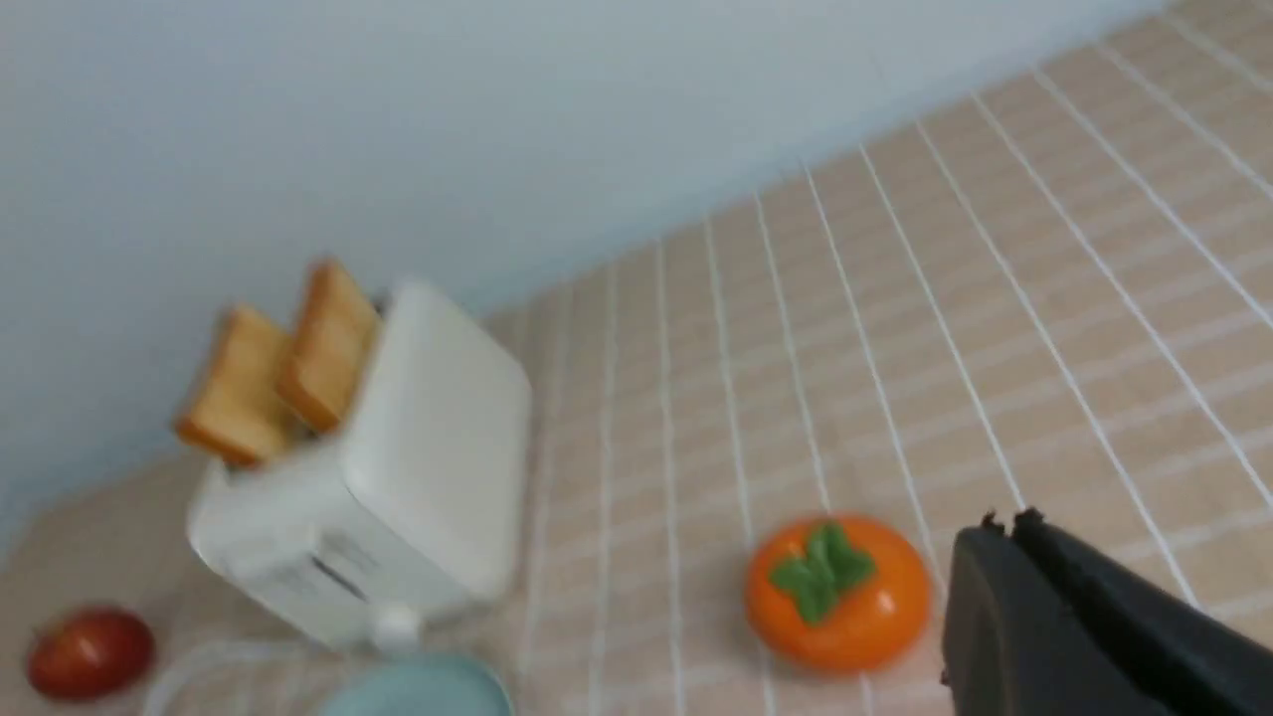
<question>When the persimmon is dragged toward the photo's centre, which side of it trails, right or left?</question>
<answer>Right</answer>
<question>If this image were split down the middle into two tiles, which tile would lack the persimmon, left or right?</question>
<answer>Left</answer>
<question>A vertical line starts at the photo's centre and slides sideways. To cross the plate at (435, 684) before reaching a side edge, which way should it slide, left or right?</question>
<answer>Left</answer>
